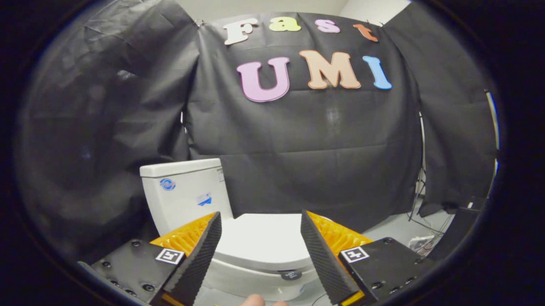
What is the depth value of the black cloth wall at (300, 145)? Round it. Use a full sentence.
The camera is separated from the black cloth wall at (300, 145) by 0.86 metres.
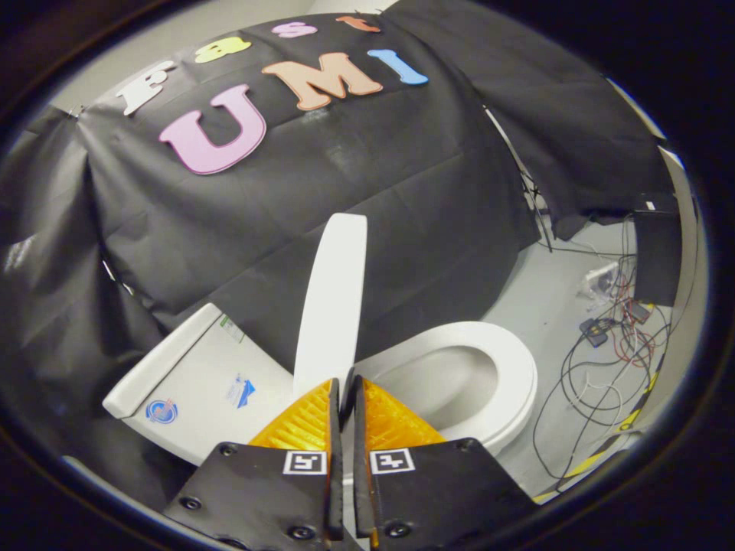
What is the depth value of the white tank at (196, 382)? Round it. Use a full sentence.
The camera is separated from the white tank at (196, 382) by 0.28 metres.
